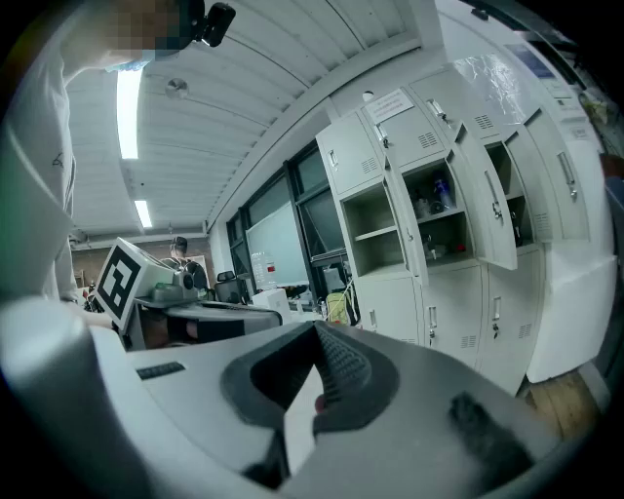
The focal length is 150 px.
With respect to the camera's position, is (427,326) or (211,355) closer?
(211,355)

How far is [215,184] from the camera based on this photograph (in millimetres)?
2458

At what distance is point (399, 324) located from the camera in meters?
0.613

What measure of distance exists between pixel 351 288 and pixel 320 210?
3.464 ft

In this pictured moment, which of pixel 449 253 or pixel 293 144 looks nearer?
pixel 449 253

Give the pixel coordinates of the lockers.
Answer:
(444, 219)

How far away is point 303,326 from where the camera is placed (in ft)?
0.323

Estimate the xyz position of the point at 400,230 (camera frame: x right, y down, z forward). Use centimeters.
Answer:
(38.0, -8.2, 58.0)

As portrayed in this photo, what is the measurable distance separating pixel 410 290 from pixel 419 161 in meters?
0.564

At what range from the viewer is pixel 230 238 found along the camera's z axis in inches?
139.77

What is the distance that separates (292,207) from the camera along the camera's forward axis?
1.943 metres

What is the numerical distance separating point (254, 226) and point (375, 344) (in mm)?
2965

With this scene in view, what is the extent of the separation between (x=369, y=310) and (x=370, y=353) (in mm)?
762

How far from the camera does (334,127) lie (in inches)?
28.17

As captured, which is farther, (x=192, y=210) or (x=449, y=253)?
(x=192, y=210)

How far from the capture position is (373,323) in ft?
2.293

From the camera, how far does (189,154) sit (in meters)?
1.540

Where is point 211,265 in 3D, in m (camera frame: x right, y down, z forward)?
(-2.873, 0.456, 3.700)
